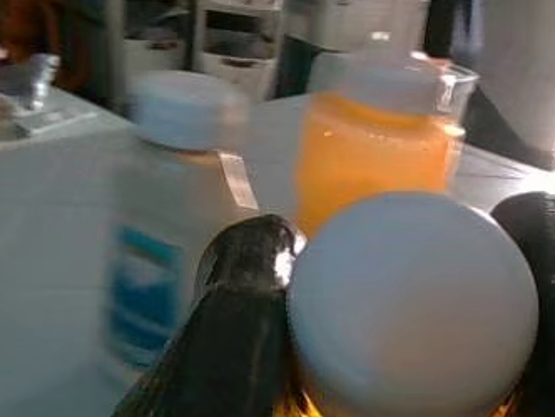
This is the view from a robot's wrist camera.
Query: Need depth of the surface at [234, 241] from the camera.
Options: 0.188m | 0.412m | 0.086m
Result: 0.086m
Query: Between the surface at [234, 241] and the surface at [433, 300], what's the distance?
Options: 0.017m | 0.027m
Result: 0.027m
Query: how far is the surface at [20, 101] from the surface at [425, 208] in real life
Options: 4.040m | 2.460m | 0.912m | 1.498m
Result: 1.498m
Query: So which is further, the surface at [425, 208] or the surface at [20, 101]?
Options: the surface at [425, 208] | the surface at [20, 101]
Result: the surface at [20, 101]
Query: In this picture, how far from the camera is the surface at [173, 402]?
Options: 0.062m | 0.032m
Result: 0.062m
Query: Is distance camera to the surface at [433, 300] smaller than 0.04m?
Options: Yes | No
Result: No
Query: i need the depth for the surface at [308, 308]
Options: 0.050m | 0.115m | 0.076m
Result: 0.076m
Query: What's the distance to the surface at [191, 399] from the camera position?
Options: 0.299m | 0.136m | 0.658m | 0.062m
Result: 0.062m
